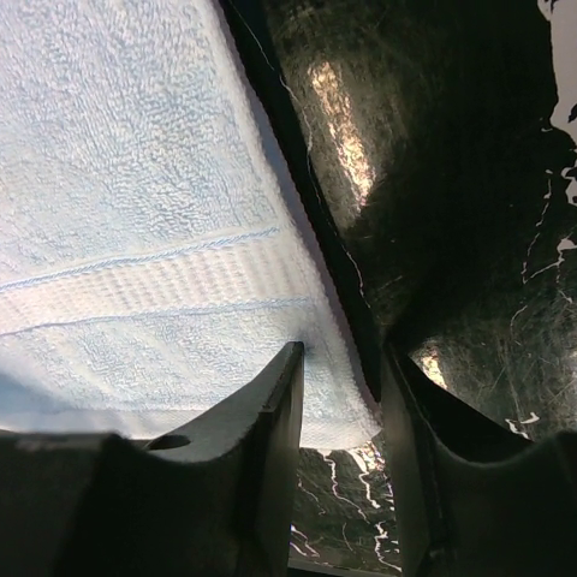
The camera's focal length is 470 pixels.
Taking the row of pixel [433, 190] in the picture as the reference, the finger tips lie below it.
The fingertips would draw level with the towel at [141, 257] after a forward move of 1.0 inches.
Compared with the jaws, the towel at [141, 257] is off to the left.
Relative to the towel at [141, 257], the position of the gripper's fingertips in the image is lower.
